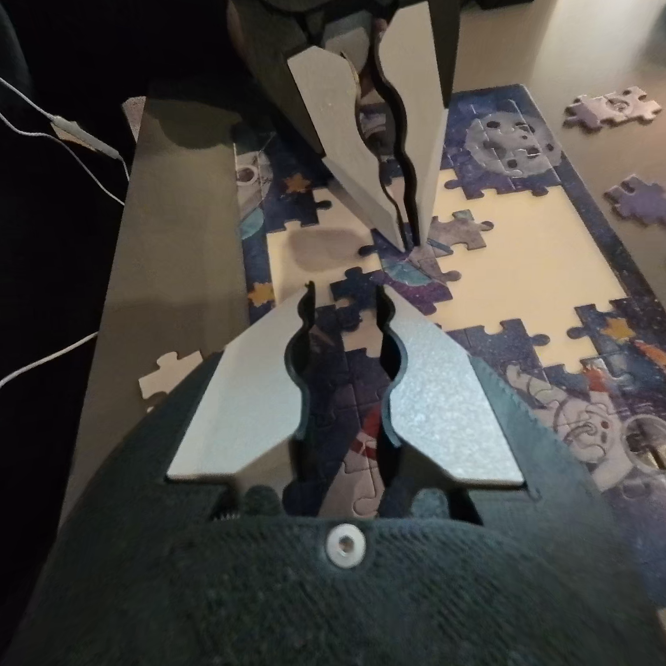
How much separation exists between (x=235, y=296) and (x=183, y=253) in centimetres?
4.4

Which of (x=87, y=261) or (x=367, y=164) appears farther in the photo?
(x=87, y=261)

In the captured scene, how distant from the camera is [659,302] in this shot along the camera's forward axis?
16.9cm

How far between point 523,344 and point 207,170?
0.710ft

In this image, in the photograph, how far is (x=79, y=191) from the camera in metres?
0.205

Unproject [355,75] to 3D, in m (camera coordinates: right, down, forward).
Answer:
(0.010, -0.113, 0.140)

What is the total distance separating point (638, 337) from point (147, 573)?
218 millimetres

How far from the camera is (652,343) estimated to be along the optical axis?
0.531 ft

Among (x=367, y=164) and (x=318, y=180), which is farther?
(x=318, y=180)

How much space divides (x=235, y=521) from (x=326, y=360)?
0.114m

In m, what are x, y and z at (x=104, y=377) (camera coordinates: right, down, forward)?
(-0.111, 0.021, 0.169)

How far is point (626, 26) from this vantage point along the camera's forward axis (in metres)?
0.253

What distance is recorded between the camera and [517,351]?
164mm

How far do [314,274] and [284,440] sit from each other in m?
0.126

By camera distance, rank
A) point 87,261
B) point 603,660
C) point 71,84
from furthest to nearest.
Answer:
point 71,84, point 87,261, point 603,660

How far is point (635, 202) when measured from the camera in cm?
19.2

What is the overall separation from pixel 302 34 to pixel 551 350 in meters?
0.184

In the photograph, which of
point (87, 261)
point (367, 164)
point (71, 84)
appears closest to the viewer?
point (367, 164)

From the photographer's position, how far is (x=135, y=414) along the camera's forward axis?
0.531 feet

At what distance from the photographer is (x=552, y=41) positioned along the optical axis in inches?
9.82

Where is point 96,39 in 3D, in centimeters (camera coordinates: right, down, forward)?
(-15.4, -19.2, 21.5)

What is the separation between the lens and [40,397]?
0.533 feet
